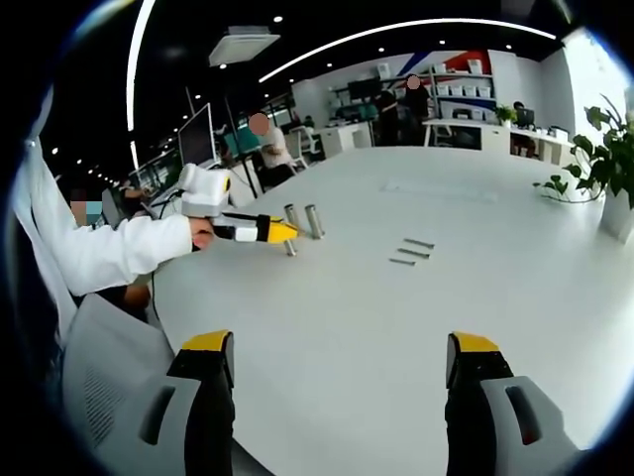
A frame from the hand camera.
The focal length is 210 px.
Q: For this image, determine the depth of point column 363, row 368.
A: 179 millimetres.
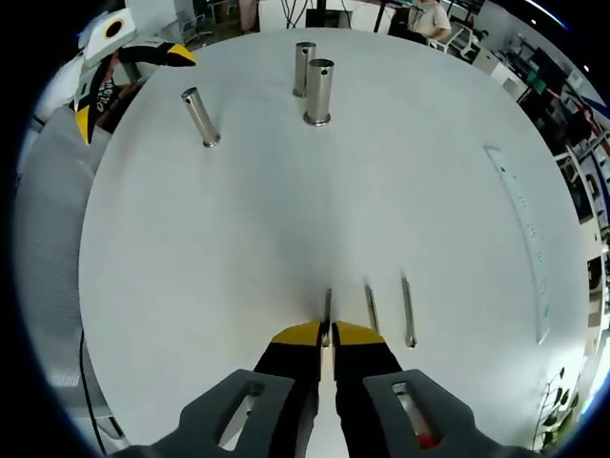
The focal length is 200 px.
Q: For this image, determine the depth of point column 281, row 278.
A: 130 millimetres.
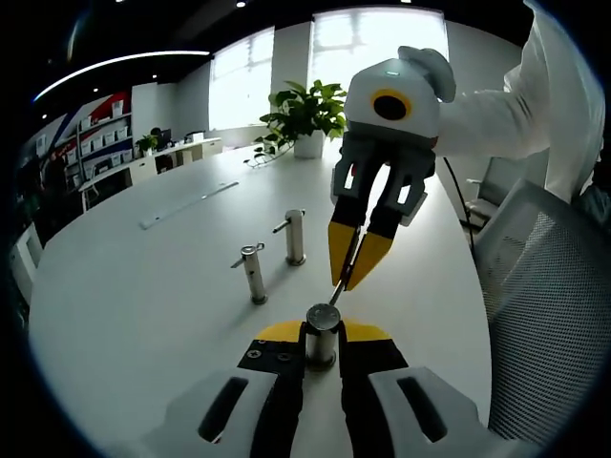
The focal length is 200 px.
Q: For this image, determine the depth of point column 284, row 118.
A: 701 millimetres.
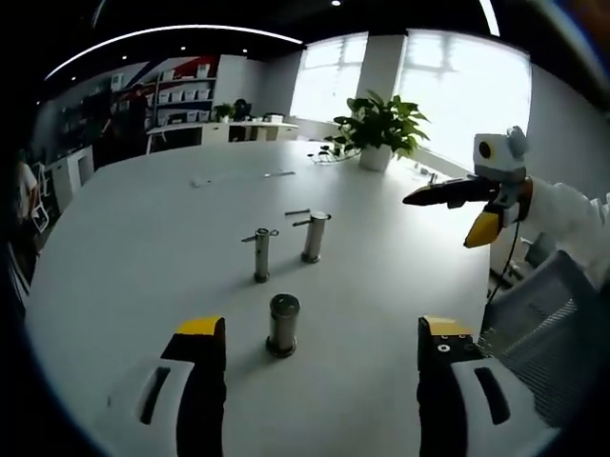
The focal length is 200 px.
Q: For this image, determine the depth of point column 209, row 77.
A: 3221 millimetres.
